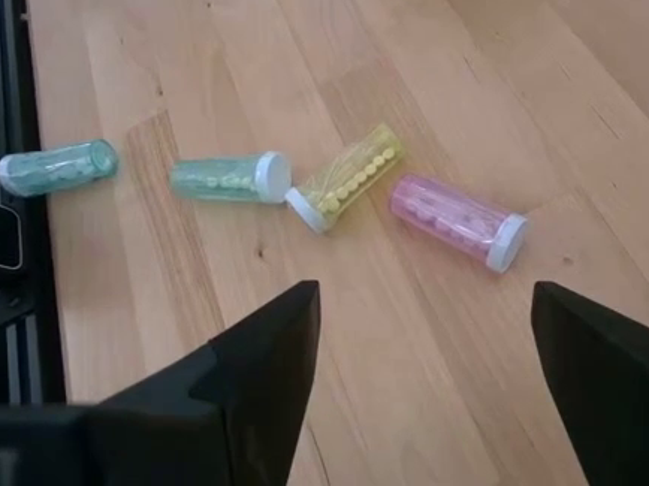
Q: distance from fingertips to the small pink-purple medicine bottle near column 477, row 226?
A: 4.4 inches in a straight line.
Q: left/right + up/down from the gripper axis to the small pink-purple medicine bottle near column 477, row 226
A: You'd move 1.1 inches to the right and 1.0 inches down.
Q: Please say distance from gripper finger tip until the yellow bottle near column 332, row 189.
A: Roughly 5.8 inches.
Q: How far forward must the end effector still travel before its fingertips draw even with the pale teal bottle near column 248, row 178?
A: Something like 5.7 inches.
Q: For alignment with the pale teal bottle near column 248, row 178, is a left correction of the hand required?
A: Yes.
